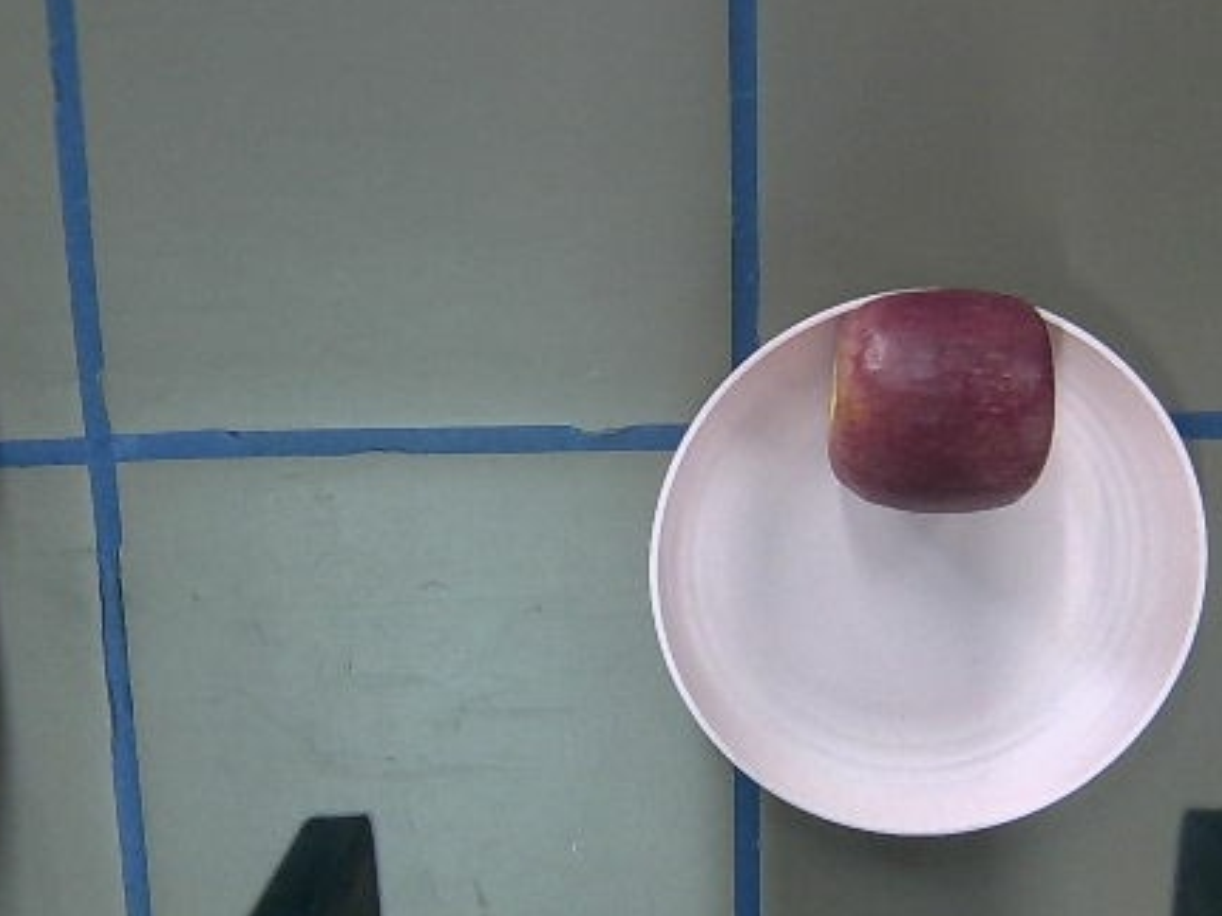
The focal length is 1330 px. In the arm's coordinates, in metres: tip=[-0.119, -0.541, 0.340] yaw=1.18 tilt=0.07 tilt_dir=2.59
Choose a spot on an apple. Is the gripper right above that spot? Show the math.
Apple: at (939, 401)
Where the gripper would land: (720, 513)
Gap right in the image: about 0.067 m
Gap up in the image: about 0.043 m
Image right, in the arm's axes = (cos(yaw), sin(yaw)) = (cos(1.18), sin(1.18)) = (0.381, 0.925)
Image up, in the arm's axes = (-sin(yaw), cos(yaw)) = (-0.925, 0.381)
Move = gap right * image right + gap up * image up = 0.067 * (0.381, 0.925) + 0.043 * (-0.925, 0.381) = (-0.014, 0.078) m
New position = tip + move = (-0.119, -0.541) + (-0.014, 0.078) = (-0.133, -0.463) m
Distance to move = sqrt((-0.014)^2 + 0.078^2) = 0.079 m
Lined up (within 0.02 m)? 0.079 >= 0.02, so no
